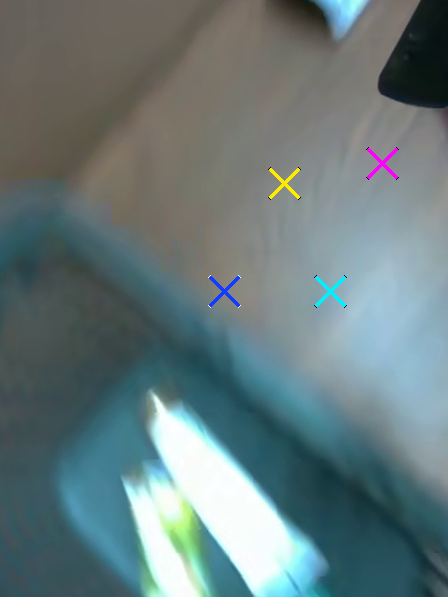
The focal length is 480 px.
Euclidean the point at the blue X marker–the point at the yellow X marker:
14.4 cm
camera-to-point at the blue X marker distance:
55.3 cm
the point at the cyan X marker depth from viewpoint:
52.2 cm
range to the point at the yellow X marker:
57.2 cm
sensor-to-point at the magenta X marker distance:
54.9 cm
